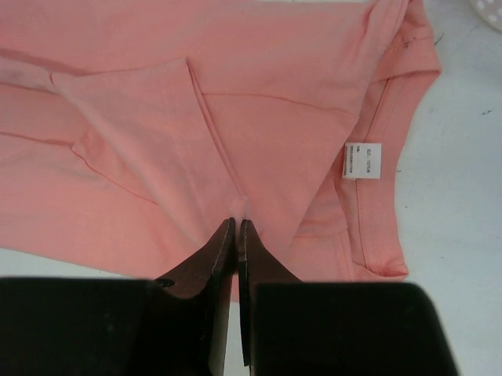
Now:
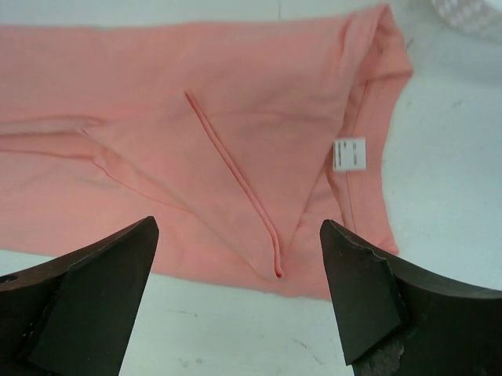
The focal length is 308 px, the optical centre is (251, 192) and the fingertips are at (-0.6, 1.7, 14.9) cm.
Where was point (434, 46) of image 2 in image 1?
[466, 45]
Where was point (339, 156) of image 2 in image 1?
[350, 161]
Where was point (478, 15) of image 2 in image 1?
out of view
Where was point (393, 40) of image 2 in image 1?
[421, 32]
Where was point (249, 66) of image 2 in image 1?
[256, 44]
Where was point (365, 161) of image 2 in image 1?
[379, 170]
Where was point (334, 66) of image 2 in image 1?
[354, 49]
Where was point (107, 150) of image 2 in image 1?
[87, 131]
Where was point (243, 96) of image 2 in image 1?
[246, 76]
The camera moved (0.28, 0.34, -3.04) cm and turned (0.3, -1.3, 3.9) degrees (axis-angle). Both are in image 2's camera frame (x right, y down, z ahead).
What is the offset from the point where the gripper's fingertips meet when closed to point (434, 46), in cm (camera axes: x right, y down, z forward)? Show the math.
Match in image 1: (466, 45)
Lens distortion: small
With the camera's turn undone = (466, 45) rotated by (-0.3, 1.3, -3.9) degrees = (465, 30)
Parallax in x = 465 - 434 = 31 px
Pixels from centre = 465 - 251 = 214 px
Depth = (focal length * move right - pixels from centre * move ahead) / parallax = (308 * 0.28 - 214 * (-3.04)) / 31 = (86.24 - (-650.56)) / 31 = 736.8 / 31 = 23.8 cm
Right of the camera ~ 14.3 cm
Down from the camera ~ -11.5 cm
Offset = (right, down, depth) - fingertips = (14.3, -11.5, 23.8) - (-0.6, 1.7, 14.9) = (14.9, -13.2, 8.9) cm
Between the fingers? no
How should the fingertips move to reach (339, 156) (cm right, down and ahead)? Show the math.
Match in image 1: (350, 161)
Lens distortion: small
With the camera's turn undone = (350, 161) rotated by (-0.3, 1.3, -3.9) degrees = (355, 155)
Parallax in x = 355 - 339 = 16 px
Pixels from centre = 355 - 251 = 104 px
Depth = (focal length * move right - pixels from centre * move ahead) / parallax = (308 * 0.28 - 104 * (-3.04)) / 16 = (86.24 - (-316.16)) / 16 = 402.4 / 16 = 25.1 cm
Right of the camera = (x - centre x) * depth / focal length = (339 - 251) * 25.1 / 308 = 7.2 cm
Down from the camera = (y - centre y) * depth / focal length = (156 - 192) * 25.1 / 308 = -2.9 cm
Offset = (right, down, depth) - fingertips = (7.2, -2.9, 25.1) - (-0.6, 1.7, 14.9) = (7.8, -4.6, 10.2) cm
Between the fingers? no
